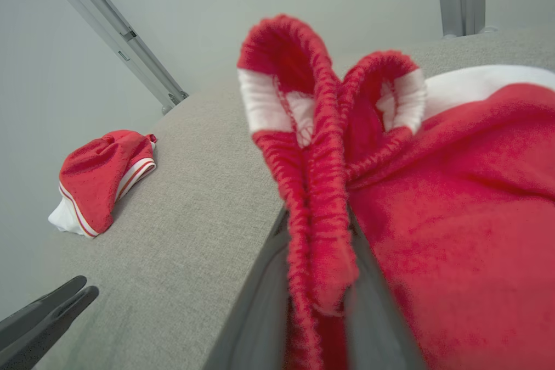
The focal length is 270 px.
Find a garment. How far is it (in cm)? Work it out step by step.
Pixel: (105, 167)
Edges: (69, 154), (123, 196)
Size in the image = √((123 - 69)² + (196 - 154)²) = 68 px
Actual size ≈ 7.9 cm
Depth = focal length × actual size / size in the image = 270 × 7.9 / 68 = 31.4 cm
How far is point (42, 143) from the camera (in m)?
0.735
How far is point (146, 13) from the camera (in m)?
0.829
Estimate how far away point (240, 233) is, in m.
0.214
